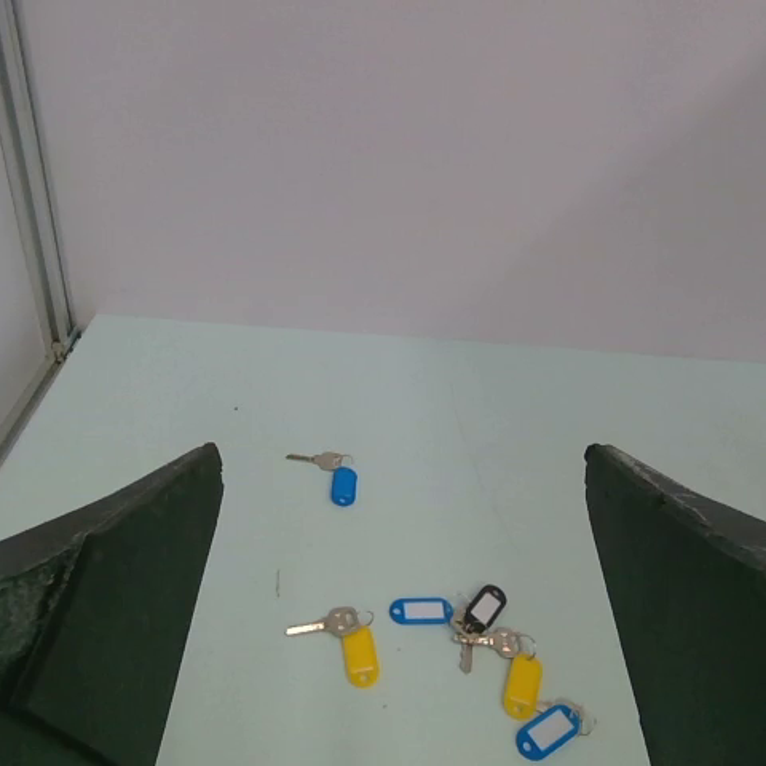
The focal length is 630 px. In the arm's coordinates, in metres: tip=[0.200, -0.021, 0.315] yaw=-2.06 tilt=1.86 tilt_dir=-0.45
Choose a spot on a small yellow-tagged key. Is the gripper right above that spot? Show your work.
Small yellow-tagged key: pixel (527, 671)
Spot straight below the gripper: below the picture
Offset right in the picture ≈ 0.128 m
Offset up in the picture ≈ 0.140 m
Picture right, in the arm's axes = (cos(yaw), sin(yaw)) = (cos(-2.06), sin(-2.06)) = (-0.470, -0.883)
Picture up, in the arm's axes = (-sin(yaw), cos(yaw)) = (0.883, -0.470)
Move = offset right × picture right + offset up × picture up = 0.128 × (-0.470, -0.883) + 0.140 × (0.883, -0.470) = (0.063, -0.179) m
Target = tip + move = (0.200, -0.021) + (0.063, -0.179) = (0.263, -0.200) m
Length of the move = √(0.063² + (-0.179)²) = 0.190 m
Lined up (within 0.02 m)? 0.190 ≥ 0.02, so no
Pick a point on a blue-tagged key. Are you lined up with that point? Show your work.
Blue-tagged key: pixel (407, 610)
Spot straight below the gripper: below the picture
Offset right in the picture ≈ 0.042 m
Offset up in the picture ≈ 0.184 m
Picture right, in the arm's axes = (cos(yaw), sin(yaw)) = (cos(-2.06), sin(-2.06)) = (-0.470, -0.883)
Picture up, in the arm's axes = (-sin(yaw), cos(yaw)) = (0.883, -0.470)
Move = offset right × picture right + offset up × picture up = 0.042 × (-0.470, -0.883) + 0.184 × (0.883, -0.470) = (0.143, -0.124) m
Target = tip + move = (0.200, -0.021) + (0.143, -0.124) = (0.343, -0.145) m
Length of the move = √(0.143² + (-0.124)²) = 0.189 m
Lined up (within 0.02 m)? 0.189 ≥ 0.02, so no
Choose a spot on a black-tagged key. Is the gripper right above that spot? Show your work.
Black-tagged key: pixel (485, 607)
Spot straight below the gripper: below the picture
Offset right in the picture ≈ 0.104 m
Offset up in the picture ≈ 0.190 m
Picture right, in the arm's axes = (cos(yaw), sin(yaw)) = (cos(-2.06), sin(-2.06)) = (-0.470, -0.883)
Picture up, in the arm's axes = (-sin(yaw), cos(yaw)) = (0.883, -0.470)
Move = offset right × picture right + offset up × picture up = 0.104 × (-0.470, -0.883) + 0.190 × (0.883, -0.470) = (0.119, -0.181) m
Target = tip + move = (0.200, -0.021) + (0.119, -0.181) = (0.319, -0.202) m
Length of the move = √(0.119² + (-0.181)²) = 0.217 m
Lined up (within 0.02 m)? 0.217 ≥ 0.02, so no
